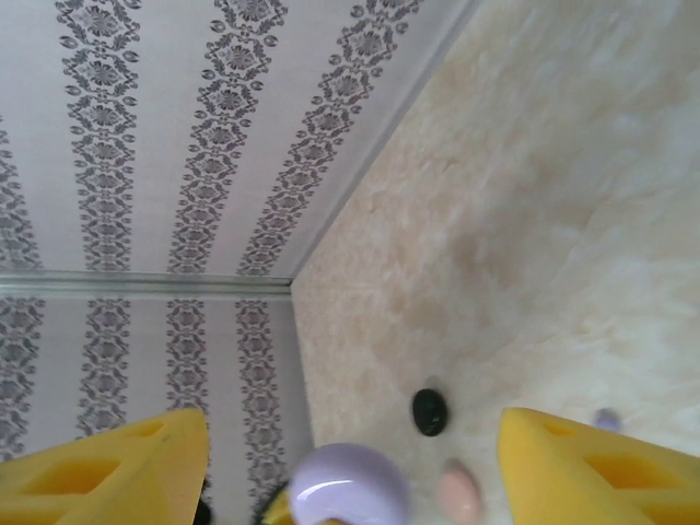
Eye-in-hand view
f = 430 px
* **the case at pixel (348, 490) z distance from camera:** 0.16 m
* **depth of pixel (429, 65):** 0.50 m
* **pixel (429, 65)–the case at pixel (348, 490) distance:** 0.48 m
* **pixel (625, 211) depth estimate:** 0.29 m
